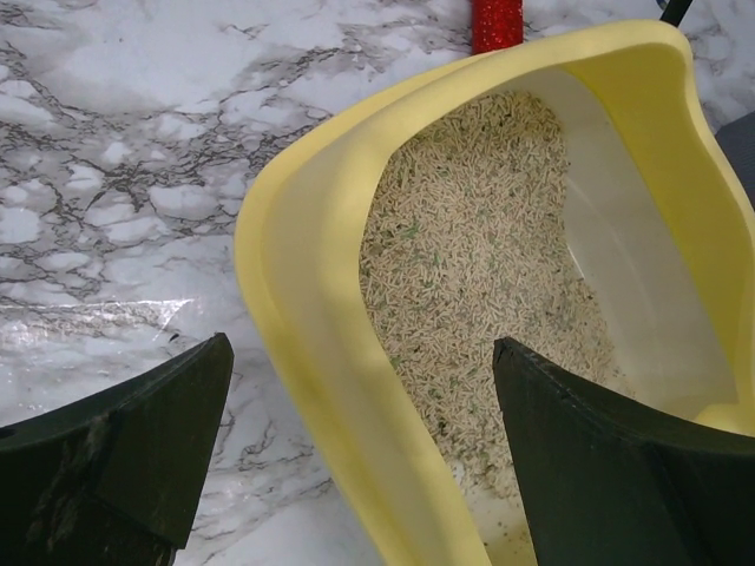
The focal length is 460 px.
How much does the wrist need to advance for the fingertips to be even with the beige litter?
[A] 14 cm
[B] 24 cm
[C] 38 cm
[A] 14 cm
Is the beige litter leftwards compared to the claw?
[A] Yes
[B] No
[B] No
